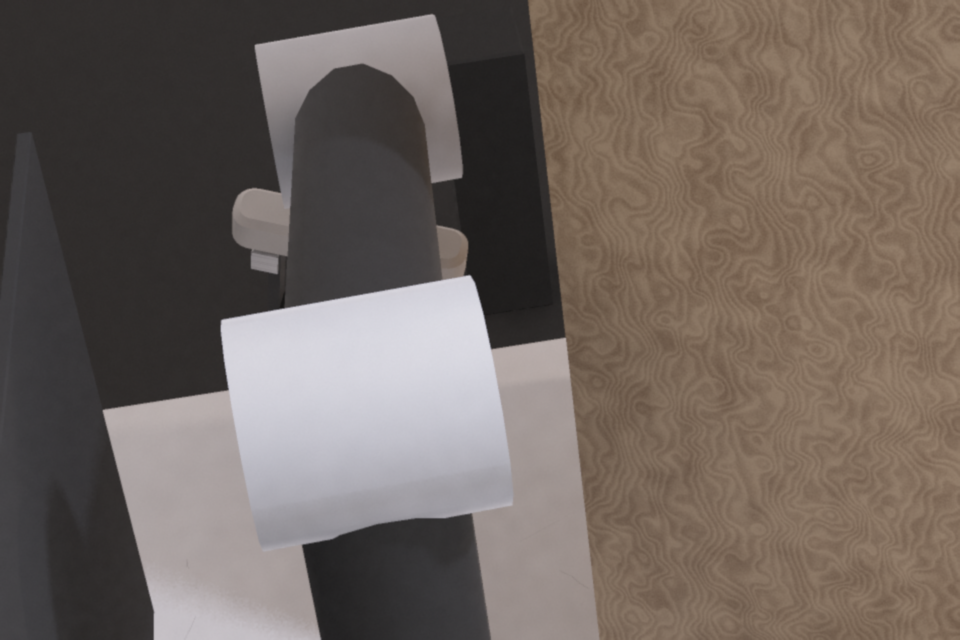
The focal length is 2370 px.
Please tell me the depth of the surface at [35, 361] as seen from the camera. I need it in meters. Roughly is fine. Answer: 1.1 m
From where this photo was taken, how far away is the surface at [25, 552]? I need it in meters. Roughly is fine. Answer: 1.0 m
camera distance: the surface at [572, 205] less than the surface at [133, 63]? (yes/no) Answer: yes
